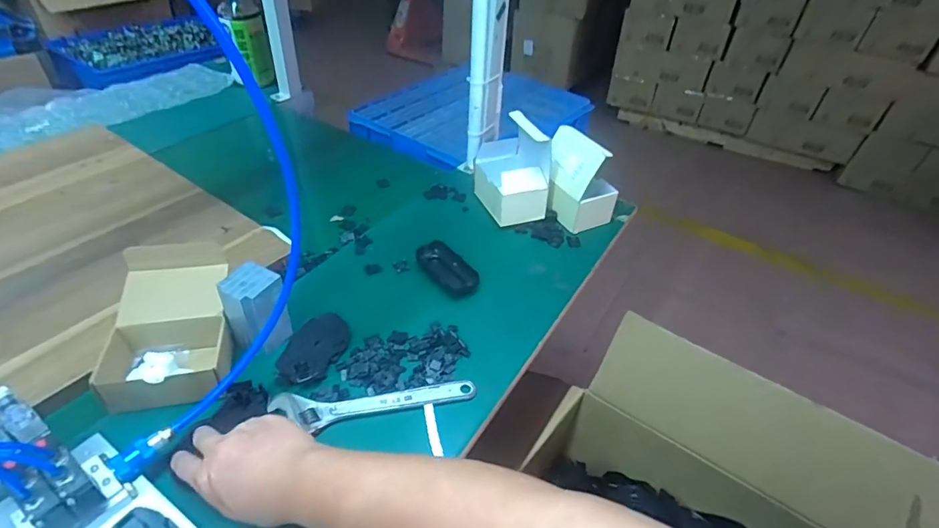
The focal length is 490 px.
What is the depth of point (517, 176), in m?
0.801
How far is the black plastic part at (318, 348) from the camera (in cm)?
62.1
